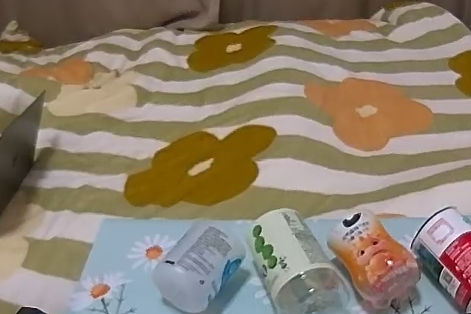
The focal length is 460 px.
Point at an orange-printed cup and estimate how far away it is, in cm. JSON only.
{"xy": [375, 259], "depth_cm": 39.9}
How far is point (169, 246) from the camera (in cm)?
50.2
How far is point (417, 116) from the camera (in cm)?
100.0
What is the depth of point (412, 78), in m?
1.138
